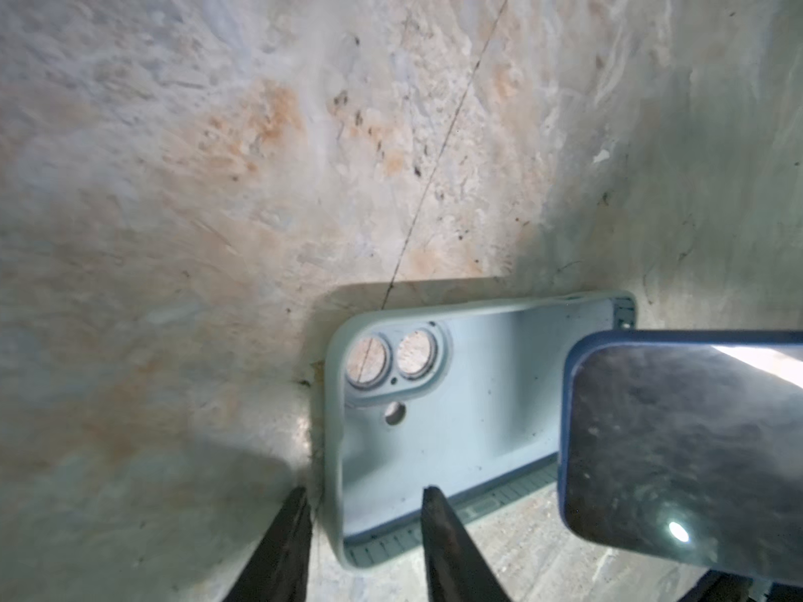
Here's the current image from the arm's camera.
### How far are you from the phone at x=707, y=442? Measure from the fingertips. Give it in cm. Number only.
9

